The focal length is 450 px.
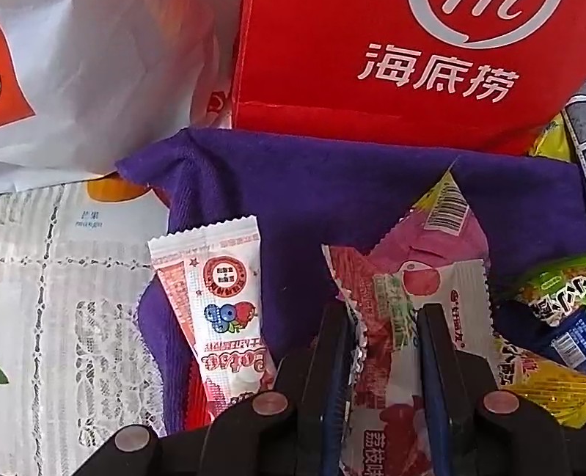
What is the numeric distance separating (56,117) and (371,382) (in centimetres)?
18.2

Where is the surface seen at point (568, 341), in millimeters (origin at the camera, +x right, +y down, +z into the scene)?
(161, 66, 228)

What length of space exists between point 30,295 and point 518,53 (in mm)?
307

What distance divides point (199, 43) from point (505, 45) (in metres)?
0.175

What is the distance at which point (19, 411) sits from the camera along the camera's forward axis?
0.627ft

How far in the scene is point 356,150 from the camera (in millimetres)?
265

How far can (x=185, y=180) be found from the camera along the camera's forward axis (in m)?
0.235

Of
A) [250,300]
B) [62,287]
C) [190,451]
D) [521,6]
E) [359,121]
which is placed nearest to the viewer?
[190,451]

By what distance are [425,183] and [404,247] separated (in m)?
0.108

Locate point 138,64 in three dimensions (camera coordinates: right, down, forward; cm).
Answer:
(-8.0, -8.3, 20.2)

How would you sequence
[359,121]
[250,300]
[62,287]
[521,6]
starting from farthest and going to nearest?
[359,121], [62,287], [521,6], [250,300]

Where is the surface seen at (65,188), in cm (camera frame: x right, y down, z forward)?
(-14.5, -2.7, 25.8)

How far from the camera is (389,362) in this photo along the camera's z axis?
0.114 m

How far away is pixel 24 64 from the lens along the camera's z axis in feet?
0.523

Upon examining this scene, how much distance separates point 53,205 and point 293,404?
0.229 m

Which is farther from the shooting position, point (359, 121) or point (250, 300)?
point (359, 121)

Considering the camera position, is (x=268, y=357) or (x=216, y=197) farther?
(x=216, y=197)

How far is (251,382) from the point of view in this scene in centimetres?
15.0

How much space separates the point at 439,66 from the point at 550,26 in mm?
68

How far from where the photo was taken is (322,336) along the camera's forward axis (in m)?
0.102

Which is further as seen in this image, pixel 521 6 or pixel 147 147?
pixel 147 147

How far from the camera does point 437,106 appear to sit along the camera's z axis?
0.842 feet

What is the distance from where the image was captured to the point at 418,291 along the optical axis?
0.427 ft
